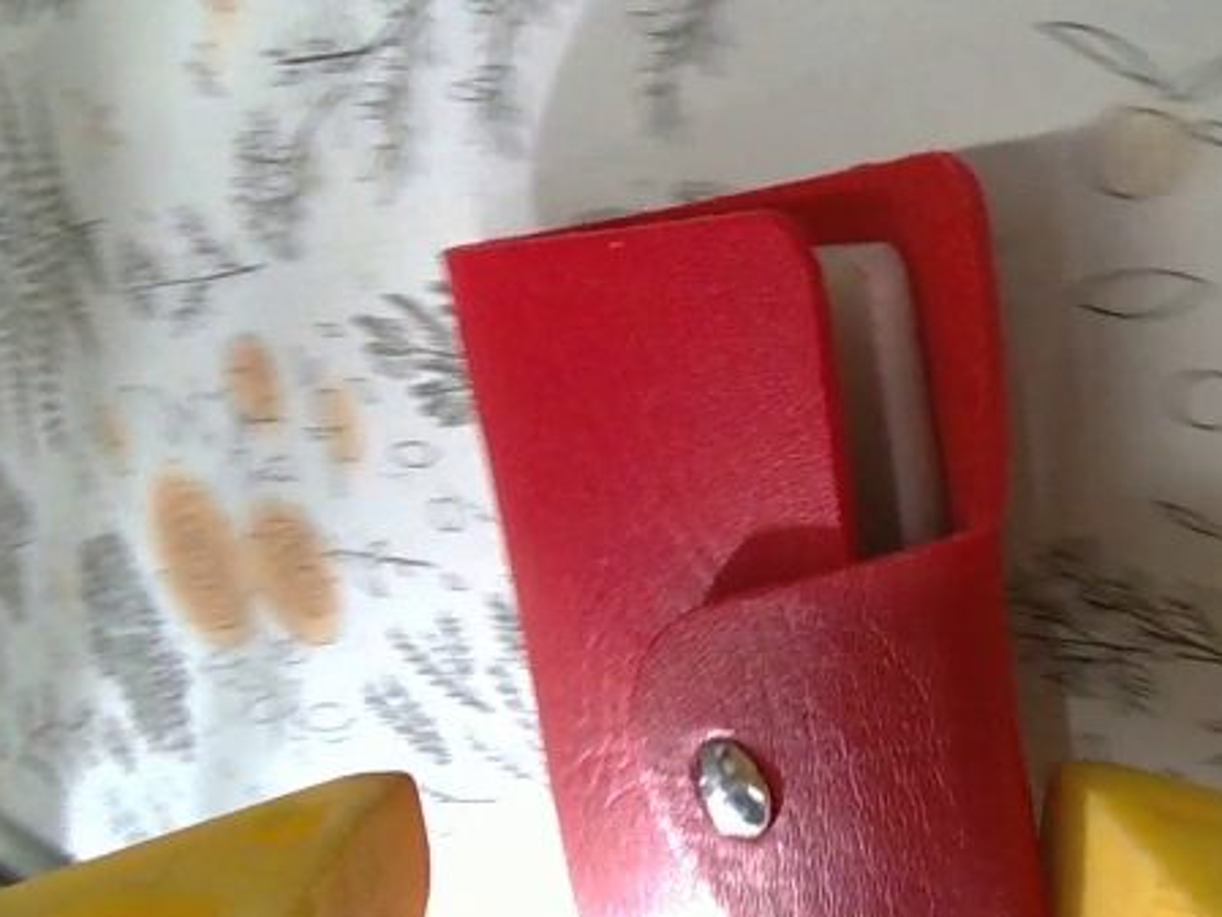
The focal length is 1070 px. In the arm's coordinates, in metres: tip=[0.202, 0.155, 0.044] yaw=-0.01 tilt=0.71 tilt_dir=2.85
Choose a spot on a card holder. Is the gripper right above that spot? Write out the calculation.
Card holder: at (708, 610)
Spot straight below the gripper: (783, 780)
Offset right in the picture: about -0.010 m
Offset up in the picture: about 0.014 m
Picture right, in the arm's axes = (cos(yaw), sin(yaw)) = (cos(-0.01), sin(-0.01)) = (1.000, -0.010)
Picture up, in the arm's axes = (-sin(yaw), cos(yaw)) = (0.010, 1.000)
Move = offset right * picture right + offset up * picture up = -0.010 * (1.000, -0.010) + 0.014 * (0.010, 1.000) = (-0.010, 0.014) m
Target = tip + move = (0.202, 0.155) + (-0.010, 0.014) = (0.192, 0.169) m
Length of the move = sqrt((-0.010)^2 + 0.014^2) = 0.017 m
Lined up (within 0.02 m)? 0.017 < 0.02, so yes
